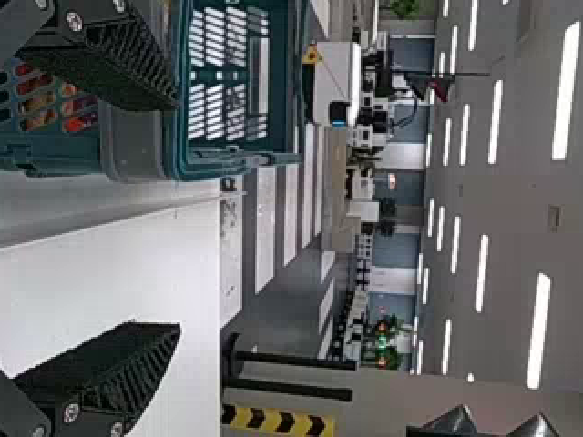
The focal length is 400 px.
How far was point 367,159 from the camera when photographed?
995.9cm

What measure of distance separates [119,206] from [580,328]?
380.4cm

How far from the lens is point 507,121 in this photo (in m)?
5.325

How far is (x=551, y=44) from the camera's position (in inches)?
156.99

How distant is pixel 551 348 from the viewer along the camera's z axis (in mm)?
3551

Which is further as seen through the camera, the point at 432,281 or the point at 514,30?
the point at 432,281

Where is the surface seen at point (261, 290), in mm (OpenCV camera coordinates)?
(-255, 630, 3495)

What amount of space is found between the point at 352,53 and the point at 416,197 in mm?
8376

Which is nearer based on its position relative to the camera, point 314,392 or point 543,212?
point 314,392

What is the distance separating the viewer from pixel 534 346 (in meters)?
3.884

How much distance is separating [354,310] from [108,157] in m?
11.152

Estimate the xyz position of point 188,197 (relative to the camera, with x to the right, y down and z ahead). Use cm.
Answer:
(-14.0, -2.9, 55.6)

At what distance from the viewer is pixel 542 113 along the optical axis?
13.552 ft

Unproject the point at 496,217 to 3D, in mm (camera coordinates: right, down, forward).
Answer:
(3023, -12, 5584)

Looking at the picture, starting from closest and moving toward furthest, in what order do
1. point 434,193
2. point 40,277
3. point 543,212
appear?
point 40,277, point 543,212, point 434,193

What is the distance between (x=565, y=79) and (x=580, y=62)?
0.234m

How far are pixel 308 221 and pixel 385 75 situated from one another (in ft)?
16.707

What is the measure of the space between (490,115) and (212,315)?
6.726 m

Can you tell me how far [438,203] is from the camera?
10136mm

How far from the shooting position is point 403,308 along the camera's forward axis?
11.415 meters

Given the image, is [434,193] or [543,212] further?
[434,193]

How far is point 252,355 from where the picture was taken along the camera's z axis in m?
2.880

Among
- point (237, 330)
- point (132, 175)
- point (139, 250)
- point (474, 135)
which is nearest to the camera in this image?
point (132, 175)
